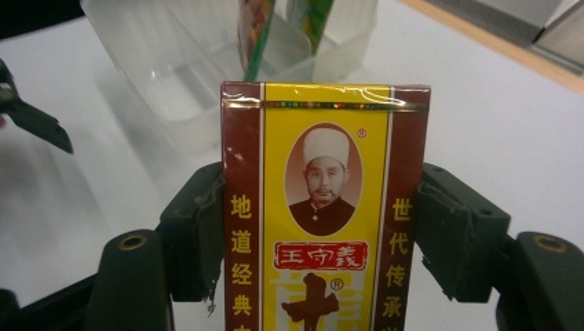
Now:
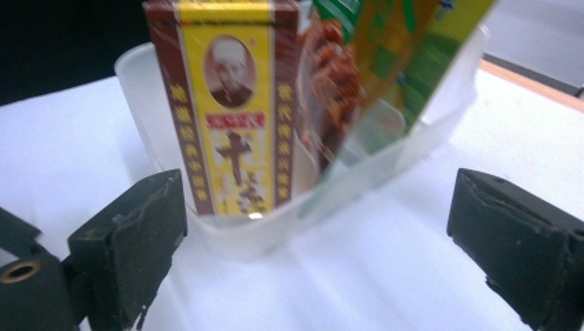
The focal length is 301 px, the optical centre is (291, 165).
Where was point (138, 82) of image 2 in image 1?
[103, 18]
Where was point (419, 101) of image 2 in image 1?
[319, 26]
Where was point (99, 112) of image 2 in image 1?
[74, 52]
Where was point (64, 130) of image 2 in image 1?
[45, 68]
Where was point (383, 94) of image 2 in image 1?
[298, 23]
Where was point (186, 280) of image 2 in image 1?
[157, 167]
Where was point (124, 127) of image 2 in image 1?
[98, 63]
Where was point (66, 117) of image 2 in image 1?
[45, 57]
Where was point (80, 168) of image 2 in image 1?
[66, 97]
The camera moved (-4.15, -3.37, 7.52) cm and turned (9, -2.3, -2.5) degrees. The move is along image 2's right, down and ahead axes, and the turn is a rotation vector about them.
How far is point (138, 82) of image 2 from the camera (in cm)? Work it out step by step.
Match in image 1: (103, 18)
Lens distortion: small
With the camera's turn undone = (103, 18) rotated by (-9, 2.3, 2.5) degrees = (135, 68)
Shift in y = 68 - 82 = -14 px
Pixels from centre = 68 - 165 = -97 px
Depth = (focal length · move down - pixels from centre · move ahead) / shift = (301 · (-3.37) - (-97) · 7.52) / (-14) = (-1014.37 - (-729.44)) / (-14) = -284.93 / (-14) = 20.4 cm
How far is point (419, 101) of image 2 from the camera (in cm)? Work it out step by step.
Match in image 1: (319, 26)
Lens distortion: small
With the camera's turn undone = (319, 26) rotated by (-9, 2.3, 2.5) degrees = (334, 81)
Shift in x = 334 - 419 = -85 px
Pixels from centre = 334 - 291 = 43 px
Depth = (focal length · move right - pixels from centre · move ahead) / shift = (301 · (-4.15) - 43 · 7.52) / (-85) = (-1249.15 - 323.36) / (-85) = -1572.51 / (-85) = 18.5 cm
